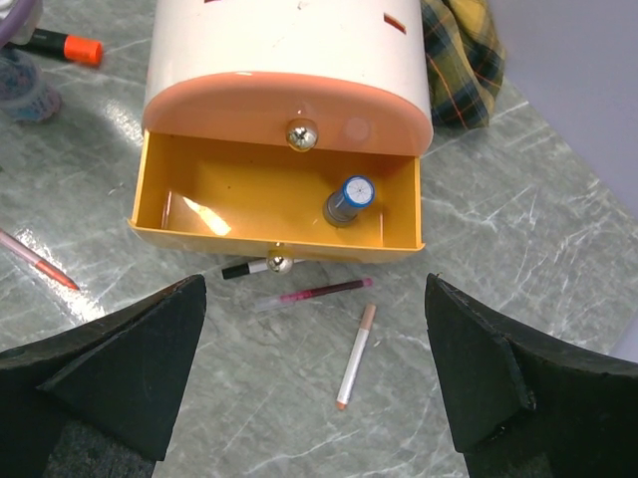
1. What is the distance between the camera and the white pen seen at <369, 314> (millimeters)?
470 mm
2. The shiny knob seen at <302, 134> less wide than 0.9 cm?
no
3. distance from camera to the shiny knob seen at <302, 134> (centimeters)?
26.4 cm
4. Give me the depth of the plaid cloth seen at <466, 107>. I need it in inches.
19.1 in
